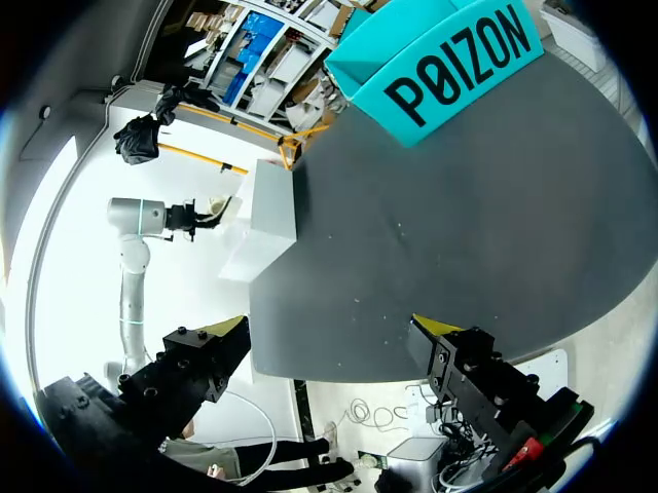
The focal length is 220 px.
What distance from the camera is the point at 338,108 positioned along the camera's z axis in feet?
5.440

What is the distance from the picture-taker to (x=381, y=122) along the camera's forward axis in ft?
0.993

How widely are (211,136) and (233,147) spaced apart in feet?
0.978

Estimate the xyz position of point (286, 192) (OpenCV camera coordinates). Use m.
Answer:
(-0.140, -0.164, 0.670)

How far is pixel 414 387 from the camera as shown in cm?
82.0

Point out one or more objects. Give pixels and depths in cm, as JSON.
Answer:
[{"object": "white shoebox", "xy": [270, 220], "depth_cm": 57.8}]

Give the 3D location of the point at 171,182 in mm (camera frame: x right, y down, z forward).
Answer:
(-1417, -551, 1496)

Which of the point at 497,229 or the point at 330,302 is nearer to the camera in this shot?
the point at 497,229

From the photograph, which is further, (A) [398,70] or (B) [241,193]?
(B) [241,193]

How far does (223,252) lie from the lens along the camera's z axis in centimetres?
89.2

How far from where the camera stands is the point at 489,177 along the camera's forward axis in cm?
23.2

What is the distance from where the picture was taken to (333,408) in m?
1.267

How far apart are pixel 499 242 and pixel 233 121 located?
7.345ft

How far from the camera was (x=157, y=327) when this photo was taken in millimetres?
1081

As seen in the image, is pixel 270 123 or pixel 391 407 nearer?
pixel 391 407

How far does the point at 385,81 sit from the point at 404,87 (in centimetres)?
3.3

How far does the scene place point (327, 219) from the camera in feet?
1.687

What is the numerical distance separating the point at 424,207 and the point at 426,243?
0.058 m
